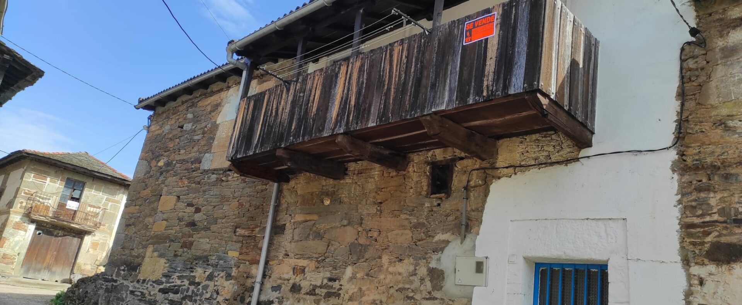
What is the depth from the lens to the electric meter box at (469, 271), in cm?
446.9
